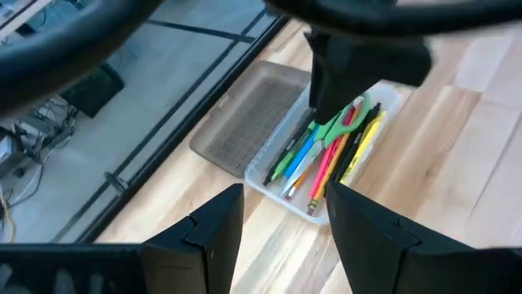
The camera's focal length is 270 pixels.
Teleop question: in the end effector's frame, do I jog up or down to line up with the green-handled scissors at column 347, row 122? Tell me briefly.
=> It's down in the gripper's frame.
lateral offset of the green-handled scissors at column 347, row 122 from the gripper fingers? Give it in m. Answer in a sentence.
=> The TCP must translate sideways to align with the green-handled scissors at column 347, row 122, by 0.11 metres right.
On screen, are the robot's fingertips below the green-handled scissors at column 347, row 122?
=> Yes.
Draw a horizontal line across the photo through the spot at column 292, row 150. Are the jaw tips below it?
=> Yes.
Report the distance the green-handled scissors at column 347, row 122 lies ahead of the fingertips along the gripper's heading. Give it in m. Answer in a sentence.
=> Only counting the approach direction, the green-handled scissors at column 347, row 122 are forward of the fingertip plane by 0.27 metres.
